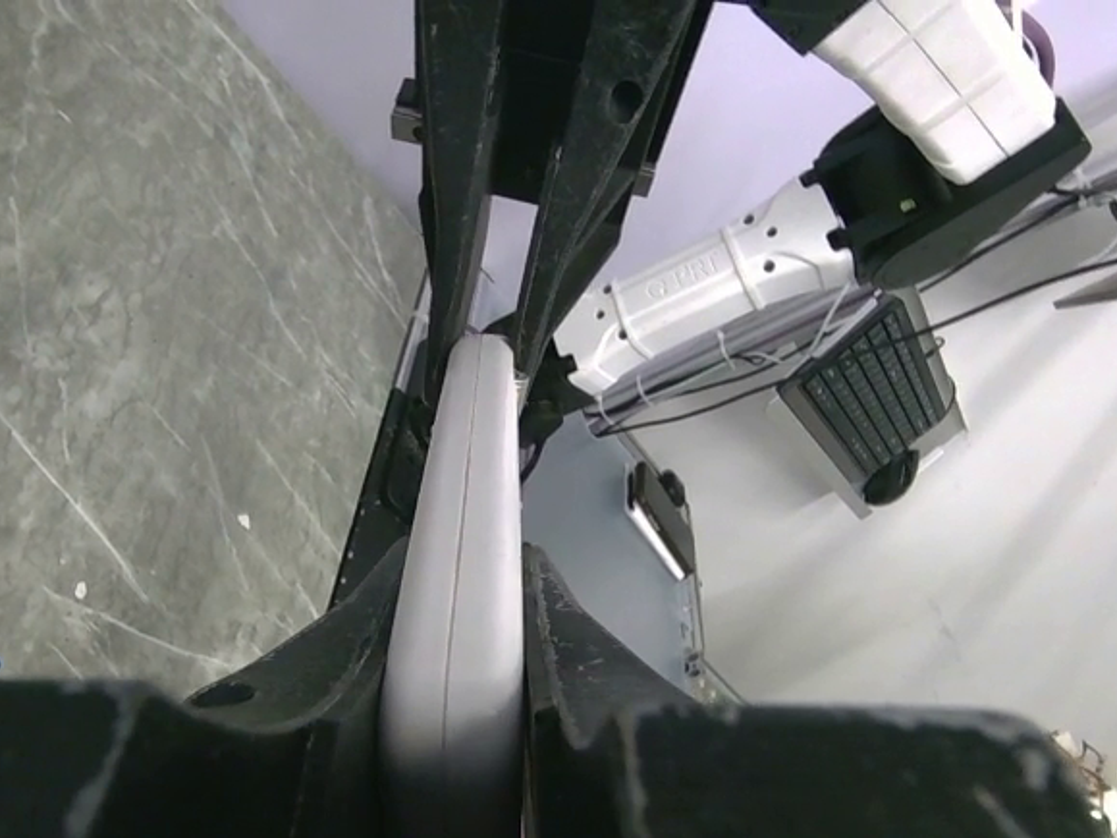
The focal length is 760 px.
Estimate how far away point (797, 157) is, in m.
0.740
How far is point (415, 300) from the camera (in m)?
0.706
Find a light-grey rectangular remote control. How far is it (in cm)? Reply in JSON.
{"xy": [465, 464], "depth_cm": 12.5}
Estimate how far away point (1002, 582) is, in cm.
113.1
